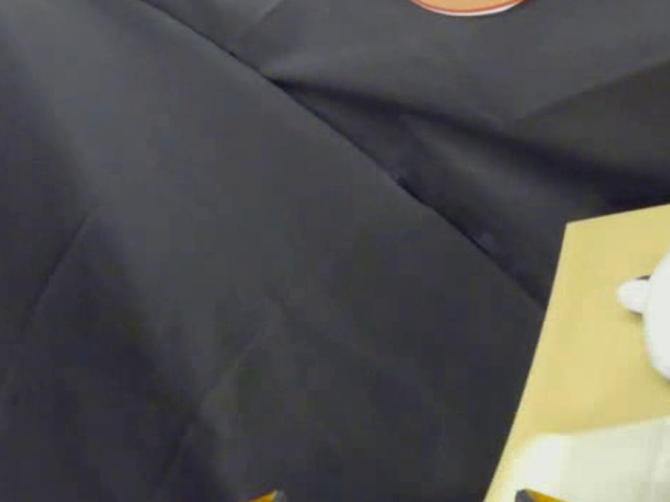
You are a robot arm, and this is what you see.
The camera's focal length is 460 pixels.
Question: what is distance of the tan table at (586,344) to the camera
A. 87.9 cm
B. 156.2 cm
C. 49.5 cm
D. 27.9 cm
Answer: C

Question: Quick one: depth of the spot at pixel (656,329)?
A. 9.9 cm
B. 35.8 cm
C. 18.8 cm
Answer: B

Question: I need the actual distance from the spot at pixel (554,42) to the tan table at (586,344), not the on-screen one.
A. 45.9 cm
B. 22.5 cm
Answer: A

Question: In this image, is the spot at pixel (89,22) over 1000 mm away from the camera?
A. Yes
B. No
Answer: B

